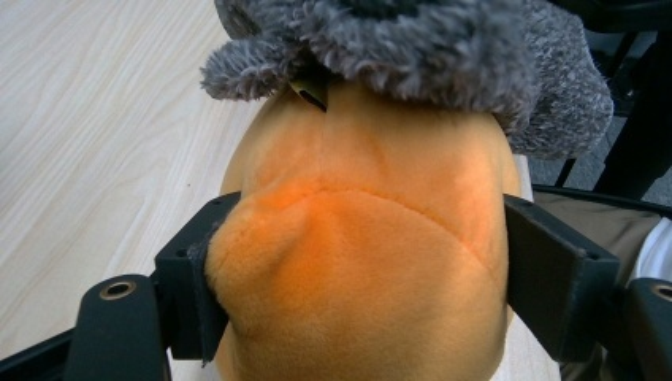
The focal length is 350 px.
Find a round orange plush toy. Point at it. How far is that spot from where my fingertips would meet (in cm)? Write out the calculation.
Where the fingertips would meet: pixel (365, 213), depth ≈ 11.4 cm
Round orange plush toy: pixel (355, 265), depth ≈ 6.7 cm
Ahead = object depth - fingertip depth = 6.7 - 11.4 = -4.7 cm
Right of the fingertips ≈ -0.6 cm
Down from the fingertips ≈ 0.7 cm
Straight-line distance = √(ahead² + right² + down²) = √((-4.7)² + (-0.6)² + 0.7²) = 4.8 cm
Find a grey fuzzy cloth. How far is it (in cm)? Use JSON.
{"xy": [419, 62], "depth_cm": 6.9}
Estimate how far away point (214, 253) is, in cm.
6.9
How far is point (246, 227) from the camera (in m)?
0.07
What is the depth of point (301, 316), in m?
0.07
